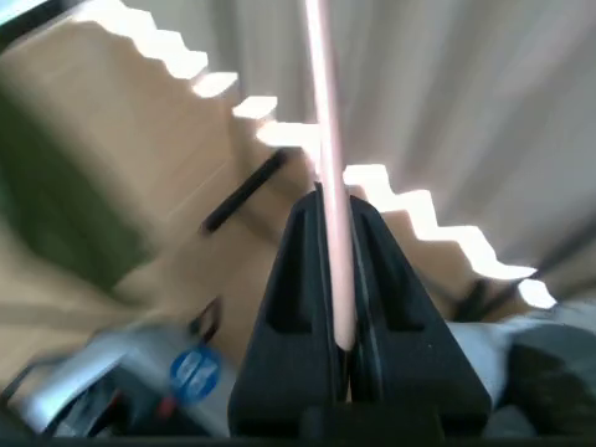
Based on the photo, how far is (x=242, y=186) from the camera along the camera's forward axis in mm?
1255

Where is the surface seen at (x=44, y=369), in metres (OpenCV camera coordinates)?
(-0.504, 0.290, 0.804)

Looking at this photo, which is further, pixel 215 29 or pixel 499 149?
pixel 215 29

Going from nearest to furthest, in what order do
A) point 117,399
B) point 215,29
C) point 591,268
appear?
point 117,399
point 591,268
point 215,29

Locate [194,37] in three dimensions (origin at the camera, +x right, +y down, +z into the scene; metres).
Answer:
(-0.342, -0.616, 1.348)

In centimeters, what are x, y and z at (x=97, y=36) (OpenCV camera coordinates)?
(-79.2, -74.0, 160.7)

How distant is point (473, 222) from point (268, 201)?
1.979 ft

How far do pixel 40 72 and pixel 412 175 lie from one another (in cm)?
143.5

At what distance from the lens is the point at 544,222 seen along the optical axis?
3.166 ft

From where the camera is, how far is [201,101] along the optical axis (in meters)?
1.45

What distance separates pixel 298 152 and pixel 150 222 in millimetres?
520

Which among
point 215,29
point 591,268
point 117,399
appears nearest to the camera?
point 117,399

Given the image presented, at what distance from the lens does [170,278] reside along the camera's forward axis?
3.756 feet

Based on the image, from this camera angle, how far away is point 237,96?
143.2 centimetres

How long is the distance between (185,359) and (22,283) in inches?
26.57

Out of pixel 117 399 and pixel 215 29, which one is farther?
pixel 215 29

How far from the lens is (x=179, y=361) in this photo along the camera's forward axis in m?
0.76

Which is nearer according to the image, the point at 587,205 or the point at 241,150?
the point at 587,205

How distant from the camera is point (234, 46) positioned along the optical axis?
1250mm

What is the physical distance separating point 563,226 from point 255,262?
786mm

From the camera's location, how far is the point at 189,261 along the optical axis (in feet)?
3.84

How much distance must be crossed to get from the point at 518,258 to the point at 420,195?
322mm

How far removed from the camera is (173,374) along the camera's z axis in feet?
2.42
